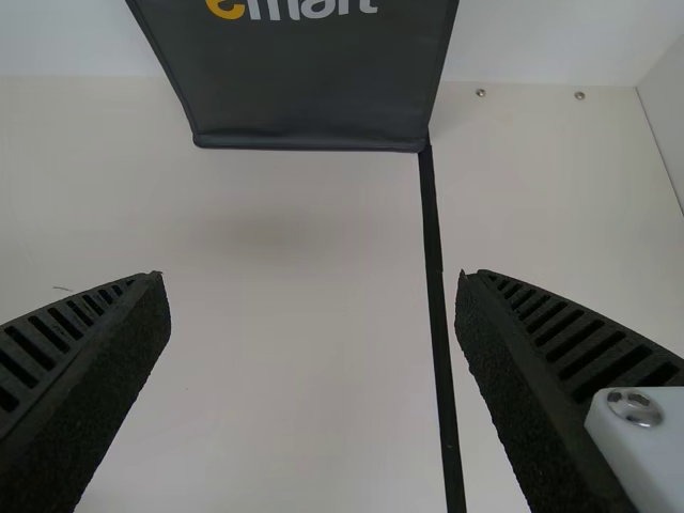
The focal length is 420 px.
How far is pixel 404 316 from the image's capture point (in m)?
0.449

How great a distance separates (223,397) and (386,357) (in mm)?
167

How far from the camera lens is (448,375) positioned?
42.4 cm

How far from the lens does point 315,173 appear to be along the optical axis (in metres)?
0.526

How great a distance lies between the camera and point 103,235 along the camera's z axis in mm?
488

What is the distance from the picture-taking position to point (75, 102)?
57.4 centimetres

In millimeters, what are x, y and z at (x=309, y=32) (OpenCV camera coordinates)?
(-32, -213, 397)

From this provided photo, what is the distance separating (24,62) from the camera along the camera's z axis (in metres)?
0.575

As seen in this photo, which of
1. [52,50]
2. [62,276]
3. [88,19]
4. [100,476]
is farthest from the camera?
[52,50]

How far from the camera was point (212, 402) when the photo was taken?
41.2 cm

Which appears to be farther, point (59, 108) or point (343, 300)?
point (59, 108)

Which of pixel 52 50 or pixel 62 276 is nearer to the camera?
pixel 62 276

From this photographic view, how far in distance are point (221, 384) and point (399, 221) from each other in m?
0.264

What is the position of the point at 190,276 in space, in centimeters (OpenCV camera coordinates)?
(-17.0, 2.3, 46.7)

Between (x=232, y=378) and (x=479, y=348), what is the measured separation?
1.203ft

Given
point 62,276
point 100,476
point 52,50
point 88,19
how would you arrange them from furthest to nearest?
point 52,50 → point 88,19 → point 62,276 → point 100,476

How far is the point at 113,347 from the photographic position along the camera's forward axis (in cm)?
8.5

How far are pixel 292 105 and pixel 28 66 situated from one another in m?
0.406

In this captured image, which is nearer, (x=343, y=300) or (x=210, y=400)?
(x=210, y=400)

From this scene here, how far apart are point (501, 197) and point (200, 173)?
37.5 centimetres

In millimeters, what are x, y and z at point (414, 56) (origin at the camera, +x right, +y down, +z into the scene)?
(72, -202, 421)

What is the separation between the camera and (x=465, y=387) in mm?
419

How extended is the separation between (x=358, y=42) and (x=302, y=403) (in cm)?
35.8
